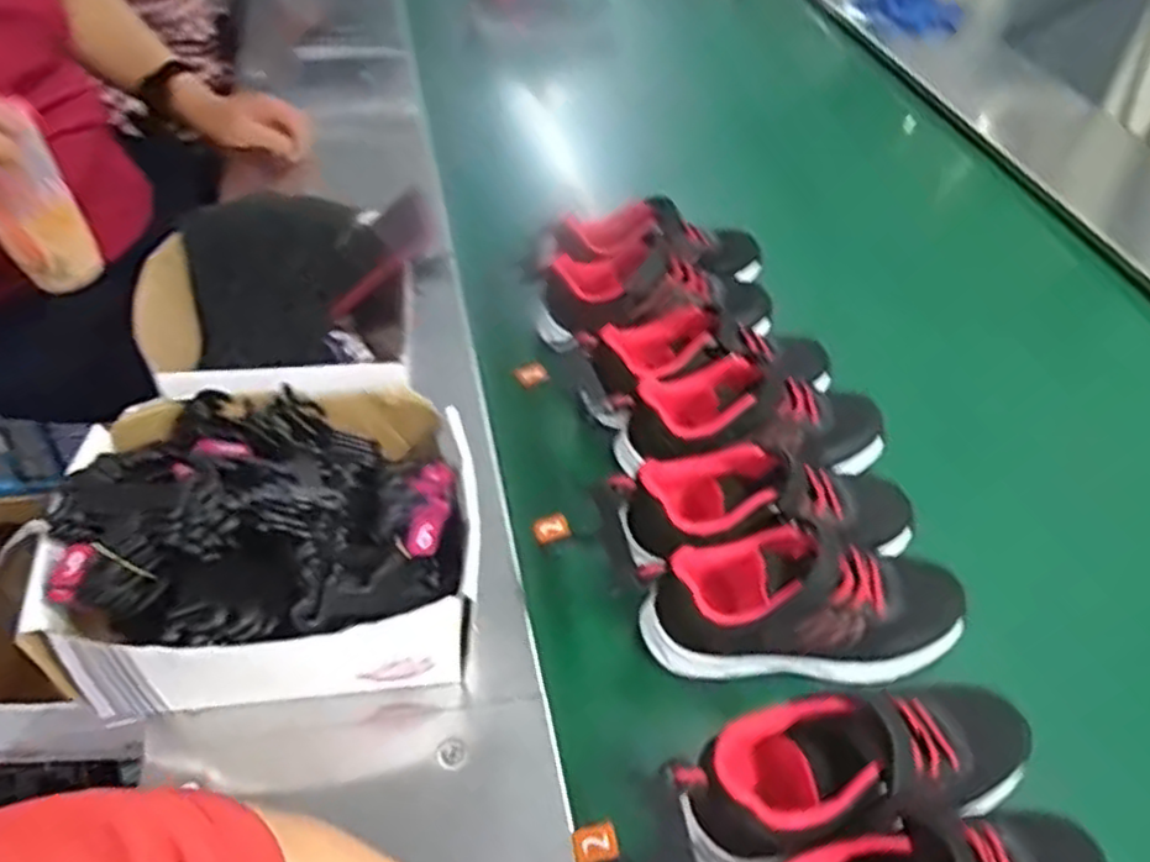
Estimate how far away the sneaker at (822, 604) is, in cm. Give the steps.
Edge pixels: (642, 602), (965, 610)
Actual size across the view ~ 22.5 cm
Size in the image = sqrt((965 - 642)**2 + (610 - 602)**2) = 323 px
Focal length ~ 840 px
Depth = focal length * actual size / size in the image = 840 * 22.5 / 323 = 58.5 cm
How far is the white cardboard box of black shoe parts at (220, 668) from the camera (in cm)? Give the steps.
Edge pixels: (31, 561), (481, 561)
Actual size across the view ~ 28.9 cm
Size in the image = 481 - 31 = 450 px
Depth = focal length * actual size / size in the image = 840 * 28.9 / 450 = 53.9 cm
